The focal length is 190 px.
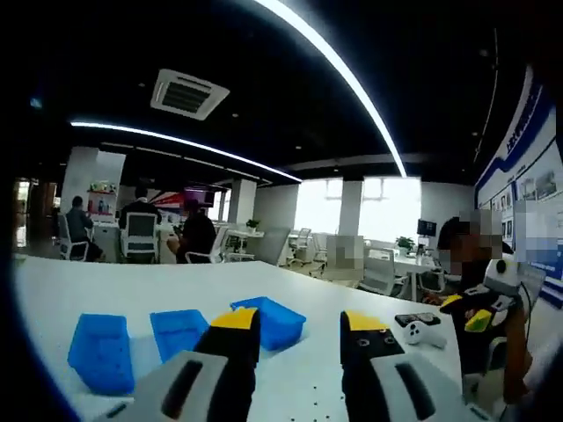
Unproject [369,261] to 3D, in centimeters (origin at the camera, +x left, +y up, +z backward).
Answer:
(-86.0, -38.0, -202.8)

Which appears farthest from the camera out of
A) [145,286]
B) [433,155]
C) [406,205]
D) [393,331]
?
[406,205]

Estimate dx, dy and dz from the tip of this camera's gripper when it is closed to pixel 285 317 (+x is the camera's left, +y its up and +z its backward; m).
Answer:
(0.025, -0.184, -0.327)

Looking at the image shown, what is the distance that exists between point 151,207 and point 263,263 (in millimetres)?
1855

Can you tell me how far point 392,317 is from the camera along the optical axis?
0.52m

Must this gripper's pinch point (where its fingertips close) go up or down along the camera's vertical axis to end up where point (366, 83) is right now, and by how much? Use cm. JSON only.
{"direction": "up", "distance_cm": 178.7}

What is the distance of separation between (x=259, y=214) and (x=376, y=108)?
15.654 ft

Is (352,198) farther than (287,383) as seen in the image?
Yes

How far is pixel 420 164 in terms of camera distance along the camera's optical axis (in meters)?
3.43

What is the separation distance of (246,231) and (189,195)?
191.4 cm

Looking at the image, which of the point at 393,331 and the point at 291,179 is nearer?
the point at 393,331

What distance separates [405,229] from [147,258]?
16.879 ft

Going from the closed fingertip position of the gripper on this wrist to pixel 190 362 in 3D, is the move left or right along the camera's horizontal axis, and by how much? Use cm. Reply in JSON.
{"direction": "left", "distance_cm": 3.8}

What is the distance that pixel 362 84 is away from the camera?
1.46 metres

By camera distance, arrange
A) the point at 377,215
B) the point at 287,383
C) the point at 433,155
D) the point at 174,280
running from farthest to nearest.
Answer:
1. the point at 377,215
2. the point at 433,155
3. the point at 174,280
4. the point at 287,383

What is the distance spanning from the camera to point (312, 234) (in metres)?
4.88

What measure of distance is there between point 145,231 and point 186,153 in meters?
3.13

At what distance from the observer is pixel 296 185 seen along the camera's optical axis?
552.6 centimetres

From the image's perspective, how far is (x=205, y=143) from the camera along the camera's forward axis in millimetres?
3404

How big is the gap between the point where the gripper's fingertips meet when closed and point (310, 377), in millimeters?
259

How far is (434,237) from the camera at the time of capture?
11.603 ft

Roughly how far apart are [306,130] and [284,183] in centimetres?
276.9

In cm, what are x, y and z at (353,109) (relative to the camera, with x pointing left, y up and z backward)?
(-83.6, 175.3, -222.1)

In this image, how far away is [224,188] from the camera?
541.0 centimetres

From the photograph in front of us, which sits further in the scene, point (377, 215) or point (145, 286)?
point (377, 215)

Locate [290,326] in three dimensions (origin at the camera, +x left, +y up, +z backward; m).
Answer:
(0.012, -0.214, -0.369)

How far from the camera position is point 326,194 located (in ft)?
17.14
